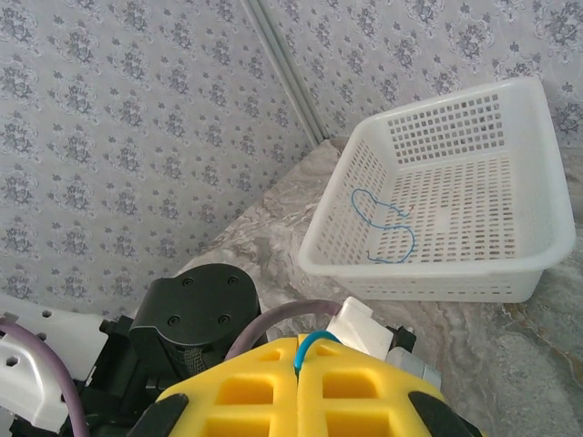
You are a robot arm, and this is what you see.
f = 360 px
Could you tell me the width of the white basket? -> 265 mm
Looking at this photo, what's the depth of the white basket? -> 560 mm
